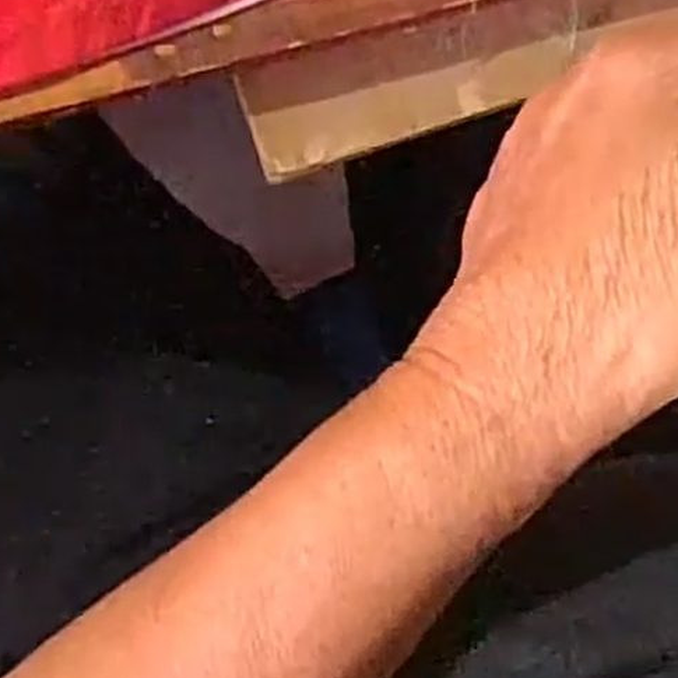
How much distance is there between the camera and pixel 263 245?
46.9 cm

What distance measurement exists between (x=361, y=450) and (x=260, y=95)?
14.3 centimetres

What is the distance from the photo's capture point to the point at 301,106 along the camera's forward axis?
1.019ft

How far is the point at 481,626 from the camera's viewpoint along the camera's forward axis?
0.248 metres

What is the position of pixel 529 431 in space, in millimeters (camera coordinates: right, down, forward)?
(36, 17, 201)

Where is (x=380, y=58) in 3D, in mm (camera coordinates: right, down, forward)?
(12, -83, 309)

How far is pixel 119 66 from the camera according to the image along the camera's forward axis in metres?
0.292

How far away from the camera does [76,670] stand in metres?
0.215

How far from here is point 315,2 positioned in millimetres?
293

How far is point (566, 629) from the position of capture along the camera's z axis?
0.803 feet

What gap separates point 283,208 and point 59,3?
195mm

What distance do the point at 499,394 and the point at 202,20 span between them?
149 mm

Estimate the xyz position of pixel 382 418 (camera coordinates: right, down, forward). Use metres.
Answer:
(0.008, 0.016, 0.208)

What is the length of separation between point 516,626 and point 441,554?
0.055m

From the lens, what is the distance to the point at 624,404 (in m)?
0.201

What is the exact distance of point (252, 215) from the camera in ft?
1.537
